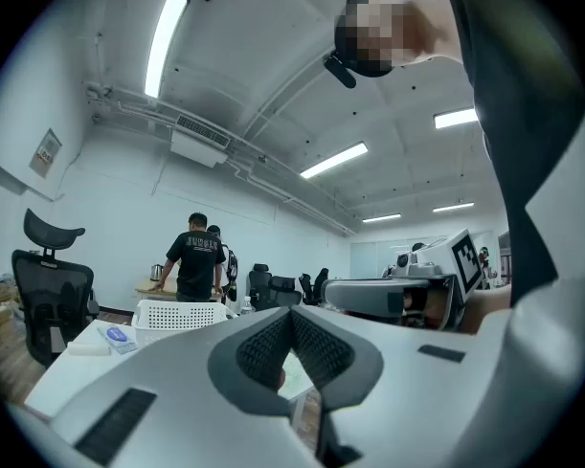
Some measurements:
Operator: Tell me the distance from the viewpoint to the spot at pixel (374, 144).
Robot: Approximately 2.607 m
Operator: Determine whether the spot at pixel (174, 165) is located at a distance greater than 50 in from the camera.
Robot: Yes
